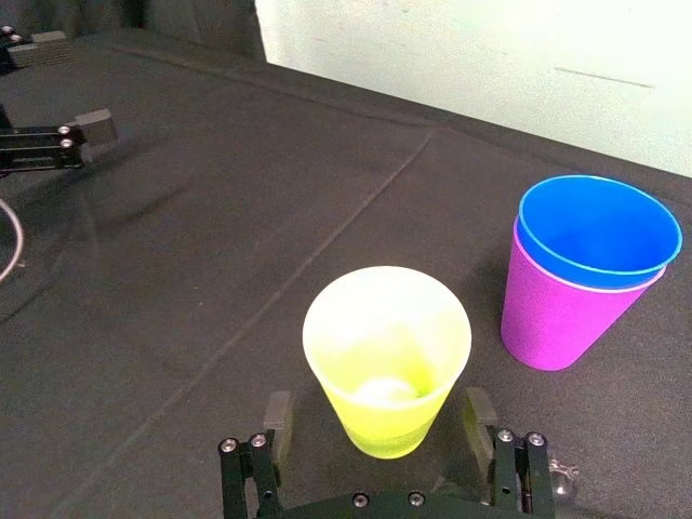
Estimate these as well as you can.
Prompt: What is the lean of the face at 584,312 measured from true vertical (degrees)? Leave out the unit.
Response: 7

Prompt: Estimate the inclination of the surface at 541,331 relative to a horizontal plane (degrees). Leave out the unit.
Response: 83

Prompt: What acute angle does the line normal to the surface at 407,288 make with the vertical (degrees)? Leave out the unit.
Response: 78

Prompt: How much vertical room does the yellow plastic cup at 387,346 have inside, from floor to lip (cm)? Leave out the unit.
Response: 7.8

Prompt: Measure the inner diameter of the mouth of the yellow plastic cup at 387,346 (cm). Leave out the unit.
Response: 5.7

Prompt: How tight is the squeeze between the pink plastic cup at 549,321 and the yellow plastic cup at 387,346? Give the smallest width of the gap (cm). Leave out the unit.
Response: 4.1

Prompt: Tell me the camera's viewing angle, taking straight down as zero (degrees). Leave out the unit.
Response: 43

